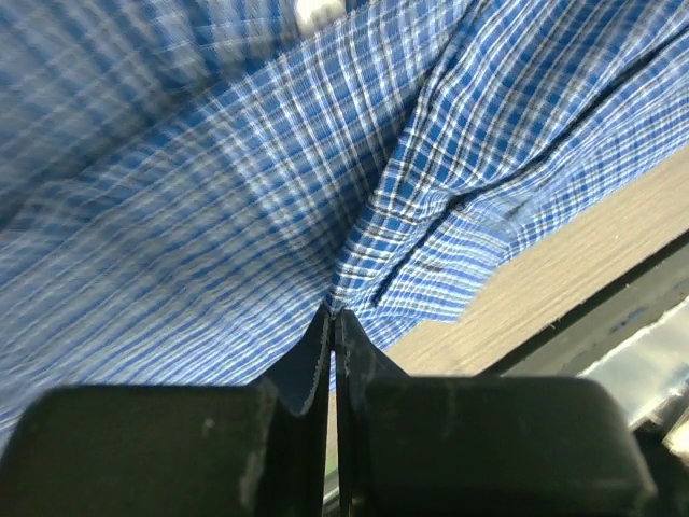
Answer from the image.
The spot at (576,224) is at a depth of 24.8cm.
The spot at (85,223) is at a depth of 10.7cm.
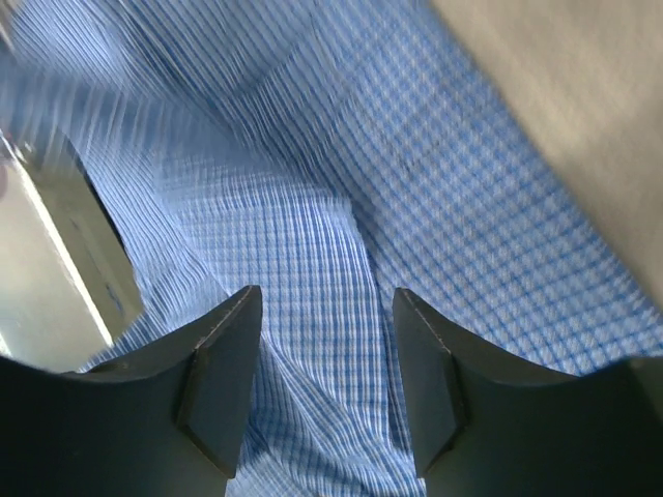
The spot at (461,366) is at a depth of 7.7cm.
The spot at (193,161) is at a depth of 29.5cm.
